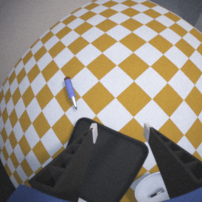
How far back from the lens is the tray located at (109, 162)?
(A) 5.3 inches (B) 8.0 inches
Answer:
B
Could you work out the distance between the bowl located at (151, 189) and the tray located at (109, 162)?
(A) 21.8 inches (B) 4.7 inches (C) 10.2 inches
Answer:
B
What's farther from the viewpoint: the bowl located at (151, 189) or the surface at (134, 19)?
(A) the surface at (134, 19) (B) the bowl located at (151, 189)
Answer:
A
Depth estimate for the marker located at (70, 91), please.
(A) 9.5 inches (B) 19.3 inches
Answer:
A
So how far away from us is the surface at (74, 119) in this picture?
(A) 3.8 inches (B) 9.6 inches (C) 6.0 inches (D) 2.4 inches
Answer:
B
The surface at (6, 57) or the surface at (87, 180), farther from camera?
(A) the surface at (87, 180) (B) the surface at (6, 57)
Answer:
B
What is the depth value of the surface at (201, 46)?
(A) 7.9 inches (B) 14.3 inches
Answer:
A
